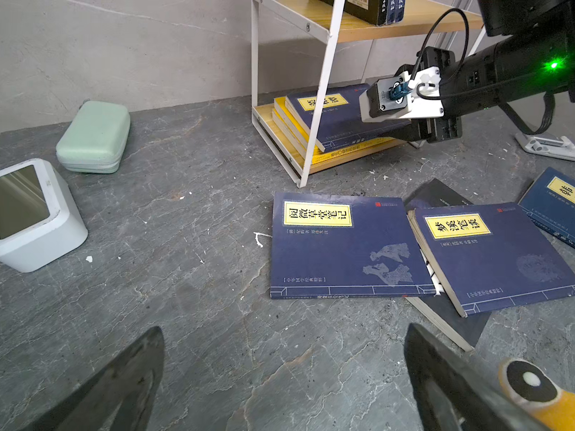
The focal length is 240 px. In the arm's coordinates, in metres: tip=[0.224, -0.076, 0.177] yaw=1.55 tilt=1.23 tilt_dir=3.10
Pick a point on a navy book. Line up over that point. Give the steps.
Navy book: pixel (344, 246)
Where the gripper would land: (275, 405)
Gap right in the picture ≈ 0.088 m
Gap up in the picture ≈ 0.152 m
Picture right, in the arm's axes = (cos(yaw), sin(yaw)) = (cos(1.55), sin(1.55)) = (0.021, 1.000)
Picture up, in the arm's axes = (-sin(yaw), cos(yaw)) = (-1.000, 0.021)
Move = gap right * picture right + gap up * picture up = 0.088 * (0.021, 1.000) + 0.152 * (-1.000, 0.021) = (-0.150, 0.091) m
New position = tip + move = (0.224, -0.076) + (-0.150, 0.091) = (0.074, 0.015) m
Distance to move = sqrt((-0.150)^2 + 0.091^2) = 0.175 m
Lined up already (within 0.02 m)? 0.175 >= 0.02, so no
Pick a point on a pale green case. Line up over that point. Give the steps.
Pale green case: pixel (90, 147)
Where the gripper would land: (275, 405)
Gap right in the picture ≈ -0.278 m
Gap up in the picture ≈ 0.278 m
Picture right, in the arm's axes = (cos(yaw), sin(yaw)) = (cos(1.55), sin(1.55)) = (0.021, 1.000)
Picture up, in the arm's axes = (-sin(yaw), cos(yaw)) = (-1.000, 0.021)
Move = gap right * picture right + gap up * picture up = -0.278 * (0.021, 1.000) + 0.278 * (-1.000, 0.021) = (-0.284, -0.272) m
New position = tip + move = (0.224, -0.076) + (-0.284, -0.272) = (-0.060, -0.348) m
Distance to move = sqrt((-0.284)^2 + (-0.272)^2) = 0.393 m
Lined up already (within 0.02 m)? 0.393 >= 0.02, so no
